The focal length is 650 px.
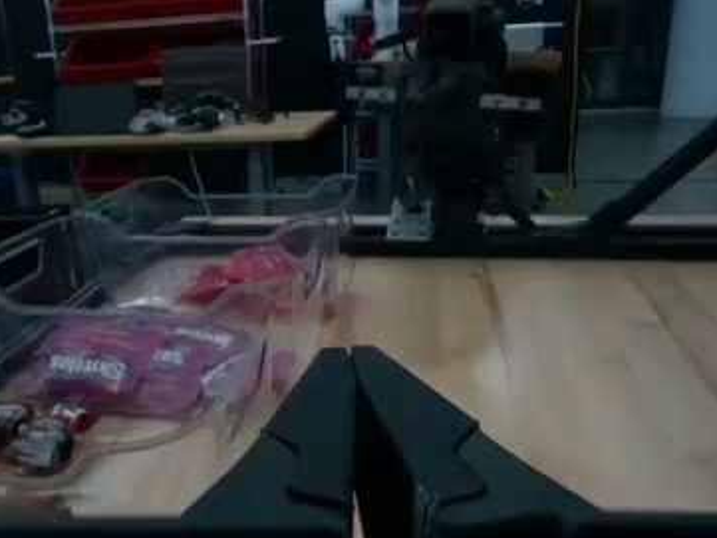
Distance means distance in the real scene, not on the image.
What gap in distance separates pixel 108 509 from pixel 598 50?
5604 millimetres

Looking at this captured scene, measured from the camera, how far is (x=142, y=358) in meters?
0.46

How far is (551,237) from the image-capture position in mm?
741

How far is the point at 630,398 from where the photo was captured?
0.47 meters

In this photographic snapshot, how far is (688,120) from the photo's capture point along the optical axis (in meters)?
5.39

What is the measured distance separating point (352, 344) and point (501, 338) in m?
0.12

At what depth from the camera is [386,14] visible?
2561 mm

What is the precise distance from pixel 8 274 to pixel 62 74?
3.43 meters

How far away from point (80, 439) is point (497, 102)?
1.370 ft

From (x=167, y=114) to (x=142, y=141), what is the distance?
0.22m

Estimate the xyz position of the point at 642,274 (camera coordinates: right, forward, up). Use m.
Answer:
(0.286, 0.693, -0.006)

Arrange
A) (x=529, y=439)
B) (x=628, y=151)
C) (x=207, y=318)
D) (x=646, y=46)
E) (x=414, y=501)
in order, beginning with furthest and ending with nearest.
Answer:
(x=646, y=46) → (x=628, y=151) → (x=207, y=318) → (x=529, y=439) → (x=414, y=501)

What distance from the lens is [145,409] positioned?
440 mm

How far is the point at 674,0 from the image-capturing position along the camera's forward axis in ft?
16.87

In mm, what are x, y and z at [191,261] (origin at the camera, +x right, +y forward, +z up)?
(-201, 755, 9)

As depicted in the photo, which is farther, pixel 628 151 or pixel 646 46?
pixel 646 46

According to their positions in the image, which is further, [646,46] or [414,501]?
[646,46]

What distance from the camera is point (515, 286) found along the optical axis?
2.176 feet

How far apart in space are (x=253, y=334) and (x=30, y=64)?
4181 mm

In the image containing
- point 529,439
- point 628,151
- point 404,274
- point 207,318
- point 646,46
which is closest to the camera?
point 529,439

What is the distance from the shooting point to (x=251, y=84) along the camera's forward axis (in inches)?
121.12

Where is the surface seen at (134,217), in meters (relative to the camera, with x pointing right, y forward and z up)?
(-0.253, 0.698, 0.058)

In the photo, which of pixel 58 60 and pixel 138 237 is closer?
pixel 138 237
